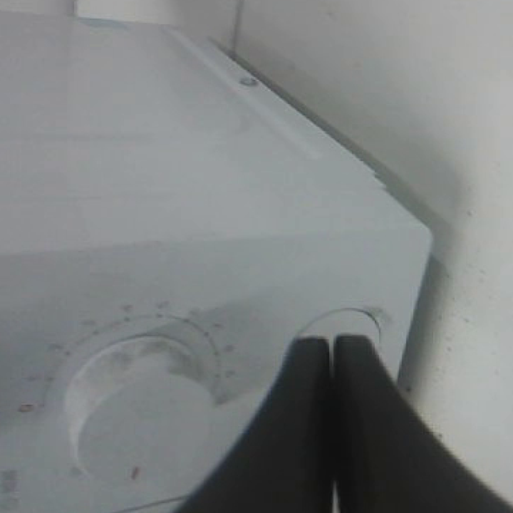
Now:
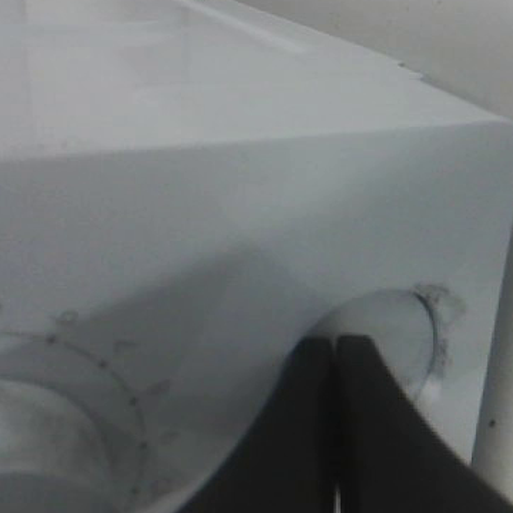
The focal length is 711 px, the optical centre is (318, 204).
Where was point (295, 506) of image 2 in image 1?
on the gripper
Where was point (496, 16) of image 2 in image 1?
[433, 148]
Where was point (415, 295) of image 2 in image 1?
[364, 312]
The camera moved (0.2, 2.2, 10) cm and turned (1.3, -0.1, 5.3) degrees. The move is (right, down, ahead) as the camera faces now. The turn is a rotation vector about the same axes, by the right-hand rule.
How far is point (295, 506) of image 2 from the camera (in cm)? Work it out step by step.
Match in image 1: it moves with the camera, so can't triangulate
Depth by eye ~ 7.0 cm
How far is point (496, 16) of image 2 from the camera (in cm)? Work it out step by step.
Match in image 1: (433, 148)
Lens distortion: small
With the camera's turn undone = (433, 148) rotated by (-1.3, 0.1, -5.3) degrees = (429, 154)
Parallax in y = 154 - 16 = 138 px
Pixels from centre = 154 - 204 = -50 px
Depth = (focal length * move down - pixels from centre * move ahead) / parallax = (711 * 2.2 - (-50) * 10) / 138 = (1564.2 - (-500)) / 138 = 2064.2 / 138 = 15.0 cm
